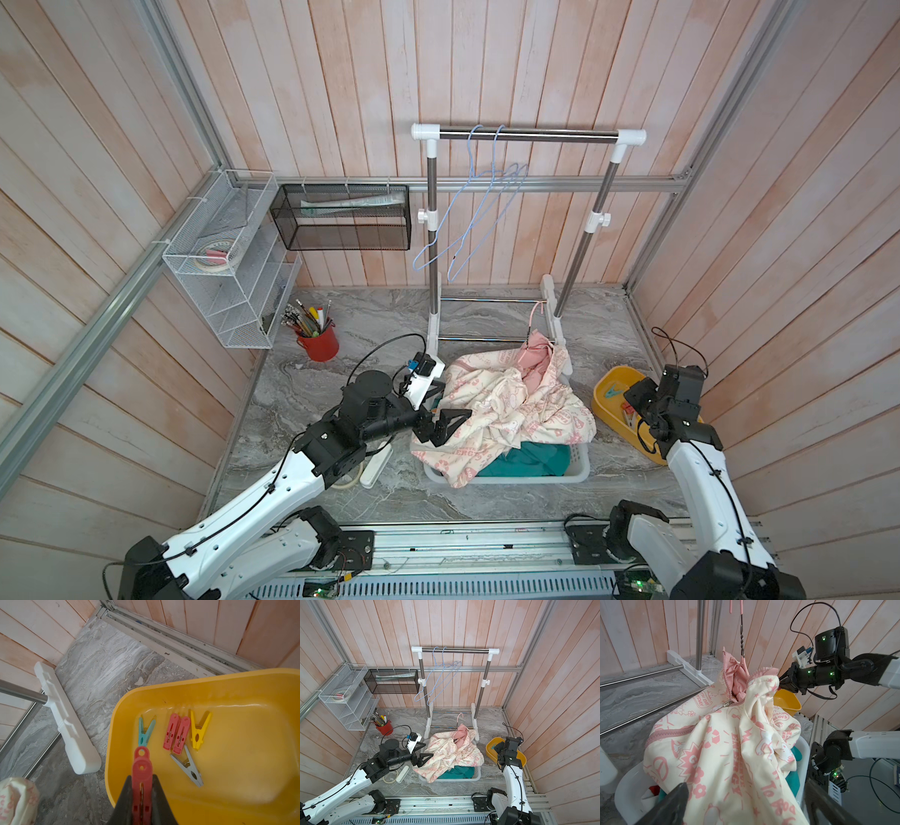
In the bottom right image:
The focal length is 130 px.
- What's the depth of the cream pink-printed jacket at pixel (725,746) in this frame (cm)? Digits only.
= 15.5
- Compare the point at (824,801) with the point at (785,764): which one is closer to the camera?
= point at (824,801)
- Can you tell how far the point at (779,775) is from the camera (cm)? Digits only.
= 11.6
